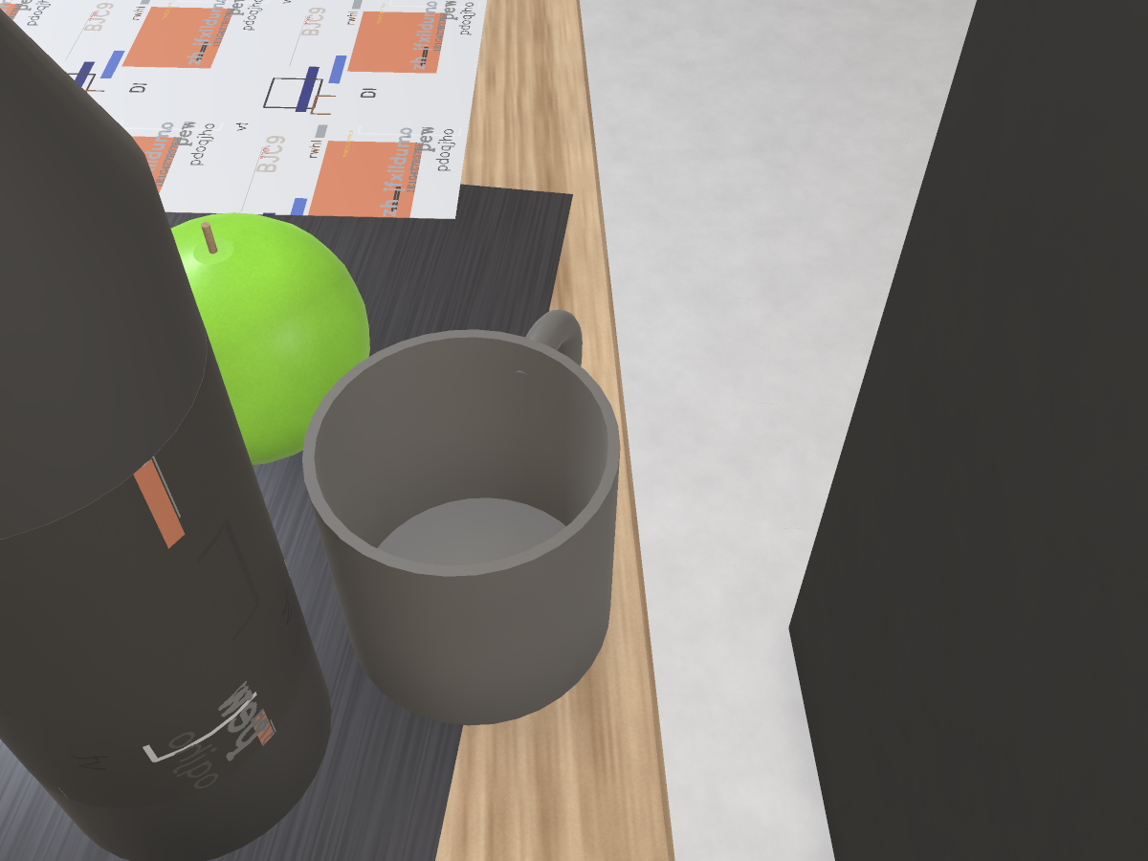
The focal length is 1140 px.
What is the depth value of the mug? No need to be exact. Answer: 37 cm.
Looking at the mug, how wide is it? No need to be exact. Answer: 8 cm.
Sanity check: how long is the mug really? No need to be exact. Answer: 11 cm.
